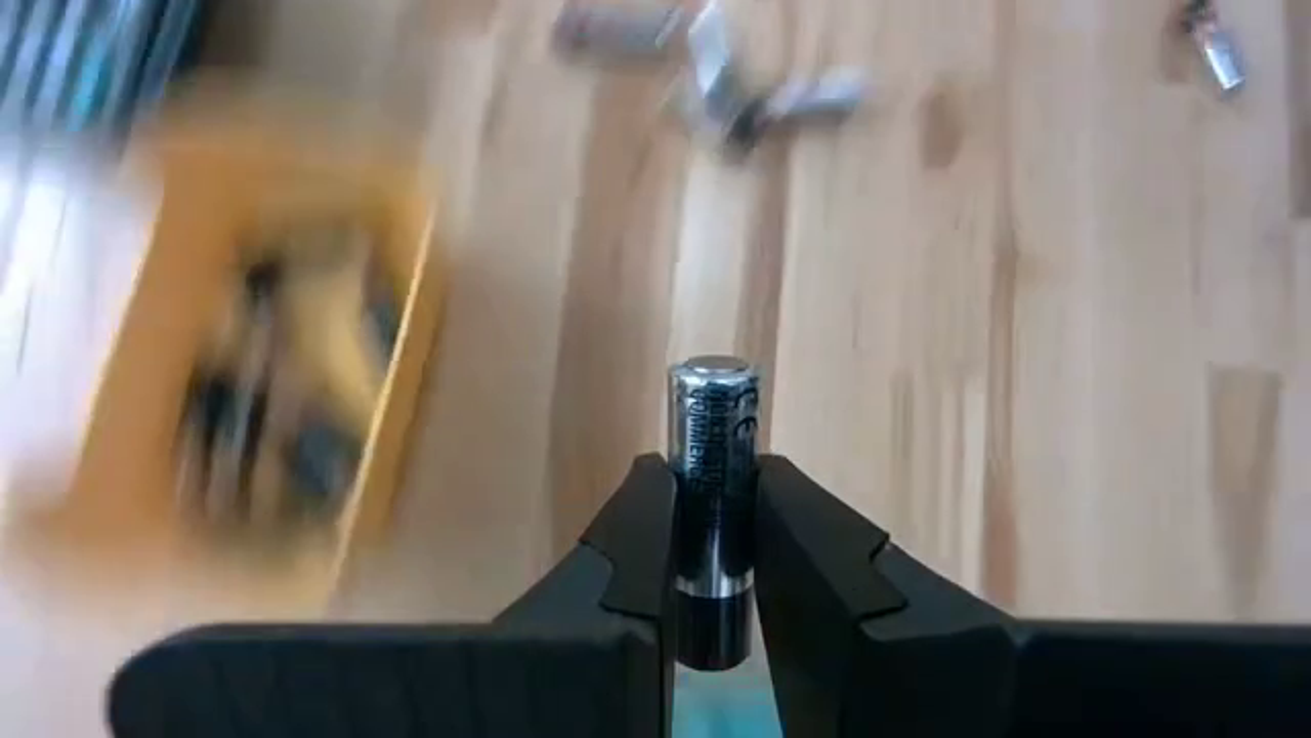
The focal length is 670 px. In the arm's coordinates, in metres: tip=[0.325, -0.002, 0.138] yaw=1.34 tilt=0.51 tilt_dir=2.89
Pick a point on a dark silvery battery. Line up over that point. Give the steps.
Dark silvery battery: at (713, 443)
Going straight down, the gripper lands at: (721, 490)
Error right in the image ≈ -0.003 m
Error up in the image ≈ 0.007 m
Image right, in the arm's axes = (cos(yaw), sin(yaw)) = (cos(1.34), sin(1.34)) = (0.229, 0.973)
Image up, in the arm's axes = (-sin(yaw), cos(yaw)) = (-0.973, 0.229)
Move = error right · image right + error up · image up = -0.003 · (0.229, 0.973) + 0.007 · (-0.973, 0.229) = (-0.007, -0.001) m
Target = tip + move = (0.325, -0.002) + (-0.007, -0.001) = (0.318, -0.003) m
Distance to move = √((-0.007)² + (-0.001)²) = 0.007 m
Lined up before the move (within 0.02 m)? 0.007 < 0.02, so yes
